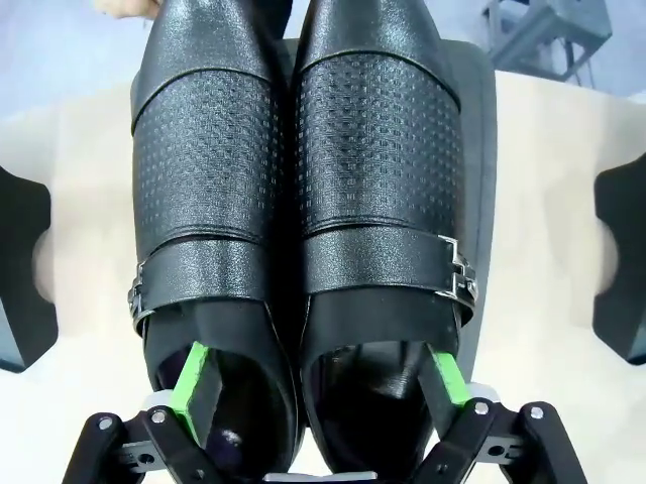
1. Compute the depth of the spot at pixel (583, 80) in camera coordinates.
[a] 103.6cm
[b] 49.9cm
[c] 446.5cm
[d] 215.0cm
[a] 103.6cm
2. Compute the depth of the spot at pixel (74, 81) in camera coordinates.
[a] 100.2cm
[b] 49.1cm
[a] 100.2cm
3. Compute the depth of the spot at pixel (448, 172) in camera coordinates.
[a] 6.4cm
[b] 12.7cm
[b] 12.7cm
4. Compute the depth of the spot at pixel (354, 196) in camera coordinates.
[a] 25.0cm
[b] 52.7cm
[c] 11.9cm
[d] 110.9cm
[c] 11.9cm
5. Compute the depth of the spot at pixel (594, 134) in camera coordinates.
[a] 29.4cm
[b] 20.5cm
[a] 29.4cm
